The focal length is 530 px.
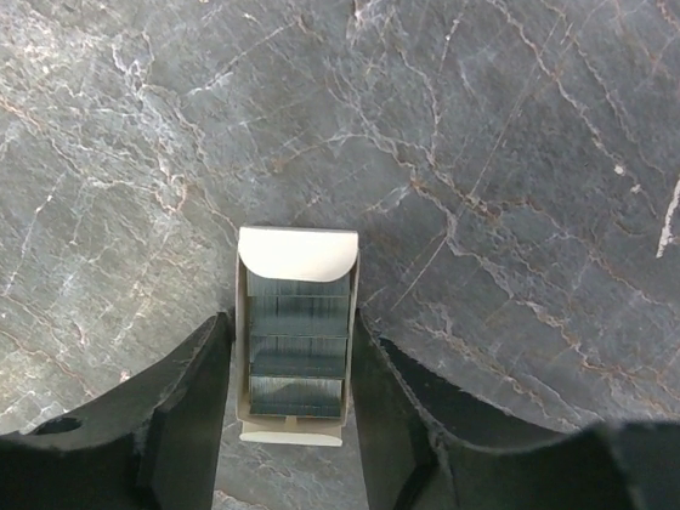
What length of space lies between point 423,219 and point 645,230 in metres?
0.060

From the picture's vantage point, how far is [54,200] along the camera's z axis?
0.451 feet

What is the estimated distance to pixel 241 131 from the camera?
0.442 feet

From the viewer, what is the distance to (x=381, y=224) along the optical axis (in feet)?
0.473

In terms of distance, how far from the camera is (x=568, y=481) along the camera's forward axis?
0.038 metres

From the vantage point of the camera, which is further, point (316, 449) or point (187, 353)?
point (316, 449)

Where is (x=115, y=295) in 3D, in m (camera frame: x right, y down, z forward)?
(-0.065, 0.012, 0.147)

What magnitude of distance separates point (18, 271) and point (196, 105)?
2.80 inches

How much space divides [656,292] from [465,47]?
87mm

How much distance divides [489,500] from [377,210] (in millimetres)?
99

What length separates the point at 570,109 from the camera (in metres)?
0.138

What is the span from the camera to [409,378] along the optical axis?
9.7cm

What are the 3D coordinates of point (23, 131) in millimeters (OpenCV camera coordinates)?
(-84, -33, 132)

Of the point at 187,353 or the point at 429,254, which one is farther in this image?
the point at 429,254

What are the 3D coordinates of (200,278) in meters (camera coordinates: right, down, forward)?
(-0.040, 0.007, 0.146)

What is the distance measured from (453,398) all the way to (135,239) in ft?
0.319

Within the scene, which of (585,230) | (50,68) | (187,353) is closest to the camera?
(187,353)

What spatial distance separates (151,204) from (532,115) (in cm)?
10.2

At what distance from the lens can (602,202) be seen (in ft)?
0.477

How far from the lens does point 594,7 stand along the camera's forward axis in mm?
131

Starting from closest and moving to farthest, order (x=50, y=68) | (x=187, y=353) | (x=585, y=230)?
(x=187, y=353)
(x=50, y=68)
(x=585, y=230)

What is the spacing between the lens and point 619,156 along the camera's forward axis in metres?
0.142
